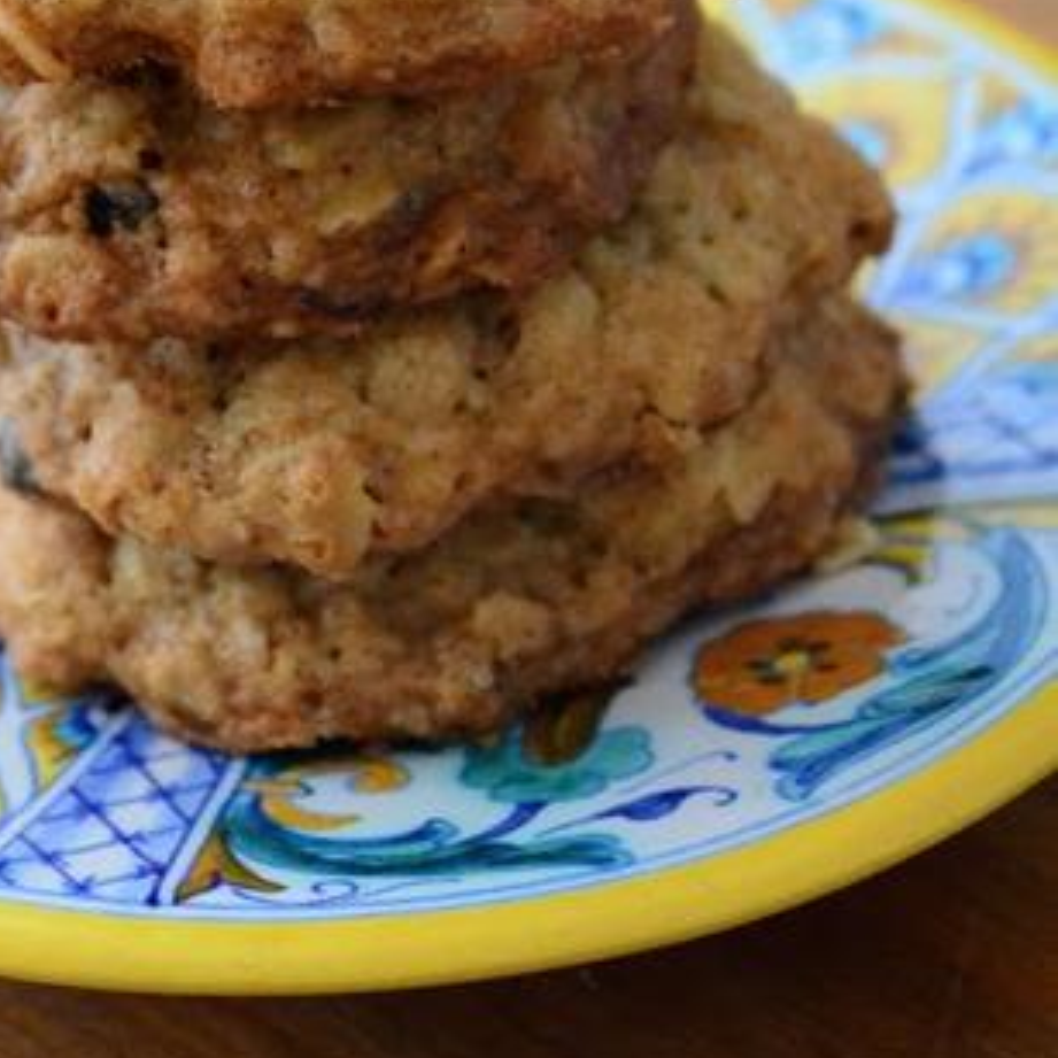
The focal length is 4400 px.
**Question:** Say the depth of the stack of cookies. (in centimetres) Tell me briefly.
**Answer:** Somewhere near 30.6 cm.

